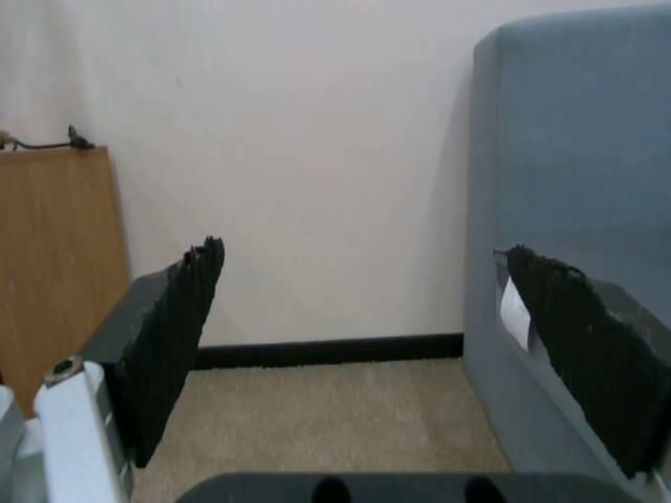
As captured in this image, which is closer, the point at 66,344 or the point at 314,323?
the point at 66,344

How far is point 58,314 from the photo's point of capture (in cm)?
62.2

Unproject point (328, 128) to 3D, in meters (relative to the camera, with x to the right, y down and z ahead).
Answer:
(-0.015, -0.213, 0.779)

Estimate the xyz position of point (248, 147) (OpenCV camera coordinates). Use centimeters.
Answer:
(-20.3, -18.3, 78.9)

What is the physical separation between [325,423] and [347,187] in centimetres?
39.8

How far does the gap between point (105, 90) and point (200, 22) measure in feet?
0.833

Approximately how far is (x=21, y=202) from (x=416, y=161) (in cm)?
75.0

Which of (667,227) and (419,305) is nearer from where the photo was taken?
(667,227)

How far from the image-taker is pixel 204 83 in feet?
2.515

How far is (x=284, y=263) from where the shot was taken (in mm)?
837

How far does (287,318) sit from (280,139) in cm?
33.1

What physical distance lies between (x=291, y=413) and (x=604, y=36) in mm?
808

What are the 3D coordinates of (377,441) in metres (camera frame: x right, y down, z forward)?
(0.082, 0.277, 0.659)

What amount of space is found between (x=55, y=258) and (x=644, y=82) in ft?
3.573

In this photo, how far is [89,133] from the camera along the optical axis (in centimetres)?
78.8

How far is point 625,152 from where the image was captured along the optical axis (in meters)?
0.605

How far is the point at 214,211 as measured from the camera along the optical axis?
0.815 m

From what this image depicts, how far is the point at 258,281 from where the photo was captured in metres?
0.845

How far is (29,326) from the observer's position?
0.566m

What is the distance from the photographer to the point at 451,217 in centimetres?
81.1

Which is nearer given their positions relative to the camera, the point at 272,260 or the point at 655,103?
the point at 655,103
